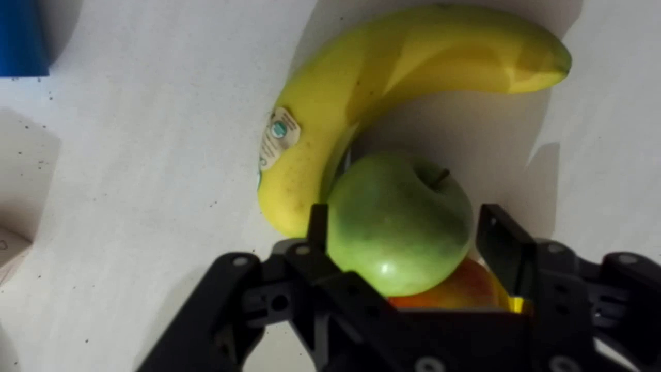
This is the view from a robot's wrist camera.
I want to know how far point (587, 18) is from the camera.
About 0.208 meters
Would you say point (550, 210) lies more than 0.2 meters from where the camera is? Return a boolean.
True
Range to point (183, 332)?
About 0.086 meters
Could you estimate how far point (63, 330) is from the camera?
About 0.222 meters
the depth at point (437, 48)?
About 0.169 meters
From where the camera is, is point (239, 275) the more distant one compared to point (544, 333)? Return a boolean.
True
